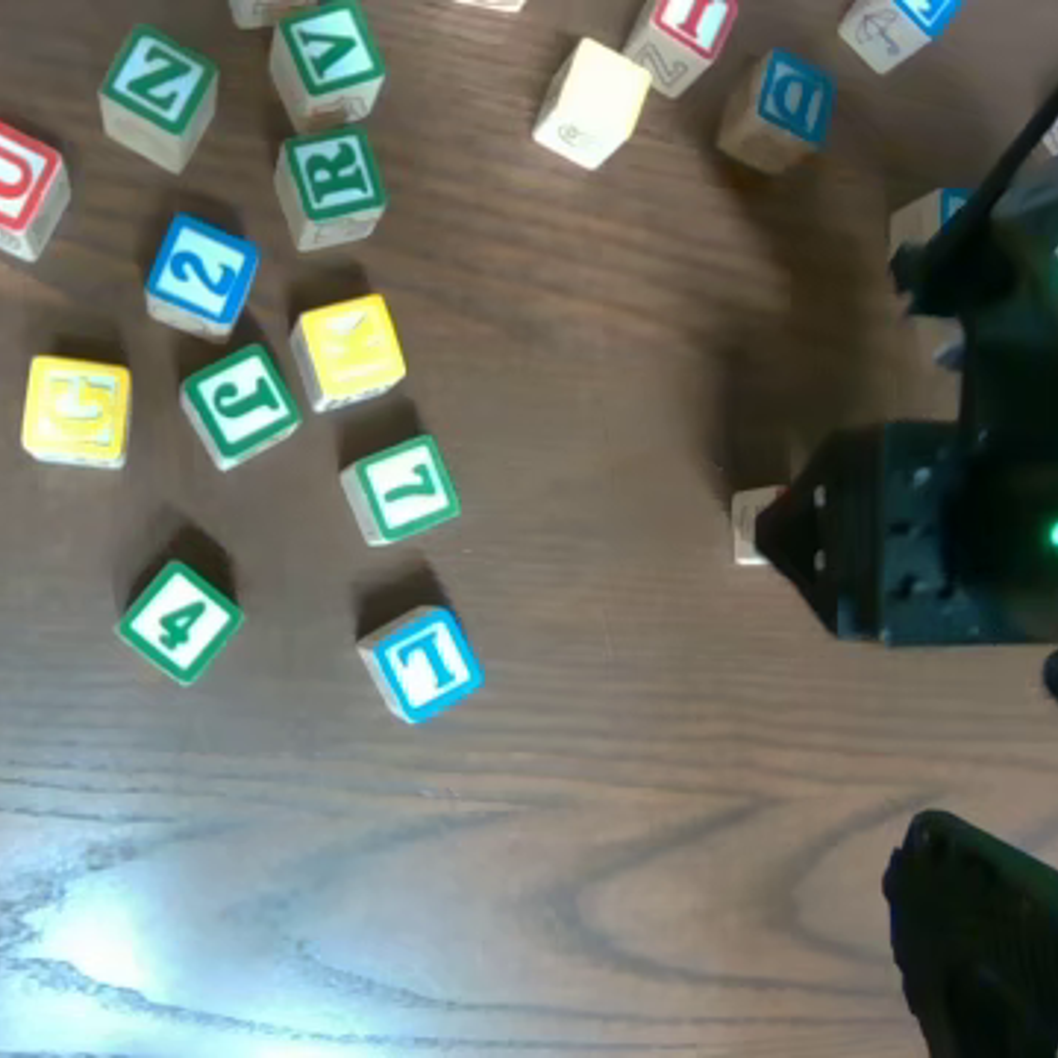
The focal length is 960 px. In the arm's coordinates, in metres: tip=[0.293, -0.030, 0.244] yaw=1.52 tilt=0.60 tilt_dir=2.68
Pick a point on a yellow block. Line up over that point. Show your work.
Yellow block: at (77, 412)
Going straight down, the gripper lands at: (230, 684)
Error right in the picture ≈ -0.052 m
Error up in the picture ≈ 0.087 m
Picture right, in the arm's axes = (cos(yaw), sin(yaw)) = (cos(1.52), sin(1.52)) = (0.051, 0.999)
Picture up, in the arm's axes = (-sin(yaw), cos(yaw)) = (-0.999, 0.051)
Move = error right * picture right + error up * picture up = -0.052 * (0.051, 0.999) + 0.087 * (-0.999, 0.051) = (-0.090, -0.048) m
Goal = tip + move = (0.293, -0.030) + (-0.090, -0.048) = (0.203, -0.078) m
Length of the move = sqrt((-0.090)^2 + (-0.048)^2) = 0.102 m
Lined up already (within 0.02 m)? 0.102 >= 0.02, so no
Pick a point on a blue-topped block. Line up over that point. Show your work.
Blue-topped block: at (210, 260)
Going straight down, the gripper lands at: (230, 684)
Error right in the picture ≈ -0.012 m
Error up in the picture ≈ 0.141 m
Picture right, in the arm's axes = (cos(yaw), sin(yaw)) = (cos(1.52), sin(1.52)) = (0.051, 0.999)
Picture up, in the arm's axes = (-sin(yaw), cos(yaw)) = (-0.999, 0.051)
Move = error right * picture right + error up * picture up = -0.012 * (0.051, 0.999) + 0.141 * (-0.999, 0.051) = (-0.141, -0.005) m
Goal = tip + move = (0.293, -0.030) + (-0.141, -0.005) = (0.152, -0.035) m
Length of the move = sqrt((-0.141)^2 + (-0.005)^2) = 0.141 m
Lined up already (within 0.02 m)? 0.141 >= 0.02, so no
